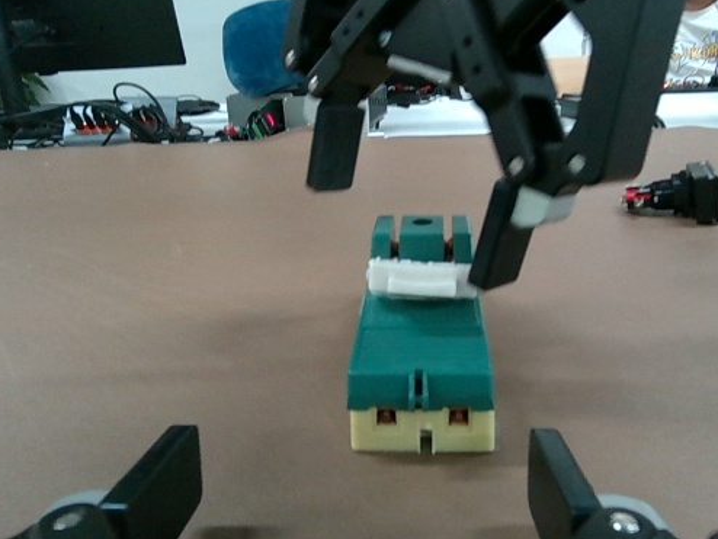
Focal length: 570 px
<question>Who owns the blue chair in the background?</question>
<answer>Can't tell from the photo.</answer>
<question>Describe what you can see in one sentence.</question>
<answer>A green and cream electrical device with a white bar across it stands on a brown tabletop, with black gripper parts around it and cables, a screen and a blue chair back behind.</answer>
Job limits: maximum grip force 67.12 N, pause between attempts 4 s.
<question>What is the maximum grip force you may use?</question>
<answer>67.12 N</answer>
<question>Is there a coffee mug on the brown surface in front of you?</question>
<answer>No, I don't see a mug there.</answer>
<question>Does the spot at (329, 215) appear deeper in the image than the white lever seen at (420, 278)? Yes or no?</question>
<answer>Yes.</answer>
